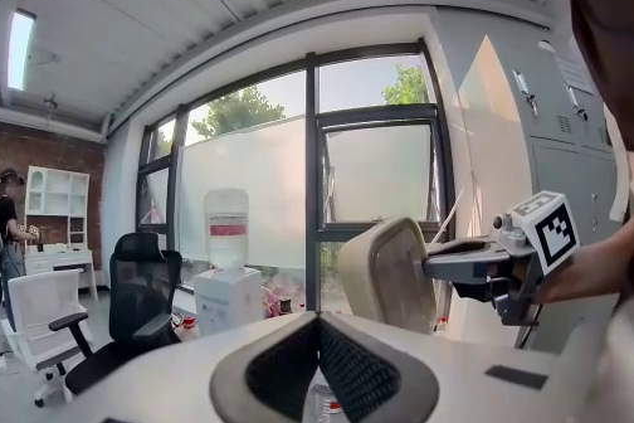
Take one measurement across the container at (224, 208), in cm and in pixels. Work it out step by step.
True size ≈ 23.5 cm
Edges: (205, 229), (247, 229)
Size in the image = 247 − 205 = 42 px
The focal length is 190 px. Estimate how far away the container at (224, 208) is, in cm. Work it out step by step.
Depth = focal length × true size ÷ size in the image = 190 × 23.5 ÷ 42 = 106.3 cm
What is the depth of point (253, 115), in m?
1.63
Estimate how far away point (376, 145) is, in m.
1.34
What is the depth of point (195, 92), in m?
1.73
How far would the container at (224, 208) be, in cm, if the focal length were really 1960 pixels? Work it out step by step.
Depth = focal length × true size ÷ size in the image = 1960 × 23.5 ÷ 42 = 1096.7 cm
